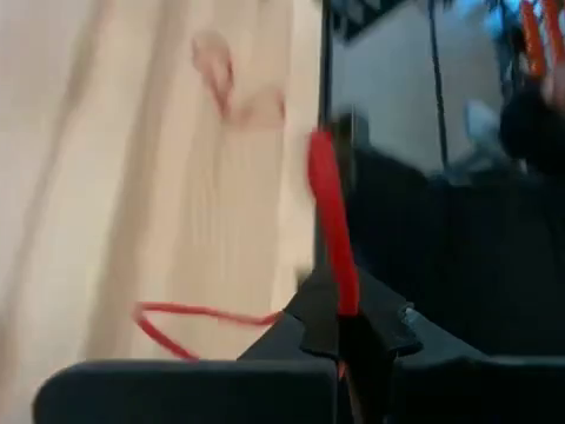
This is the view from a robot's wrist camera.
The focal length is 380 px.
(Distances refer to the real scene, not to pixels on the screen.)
Q1. What's the length of the vector from the spot at (444, 154) to the spot at (184, 353)?
A1. 225.2 centimetres

Q2. How far off is the spot at (239, 28) from whoever took this picture?
A2. 39.1 centimetres

Q3. closest to cam between the spot at (226, 286) and the spot at (285, 222)?
A3. the spot at (226, 286)

Q4. depth from camera for the spot at (310, 127)
A4. 41.8 centimetres

Q5. From this vantage point, how far off is the spot at (444, 154)?
A5. 222.7 centimetres

Q6. What is the depth value of the spot at (184, 353)?
A6. 27.2 centimetres

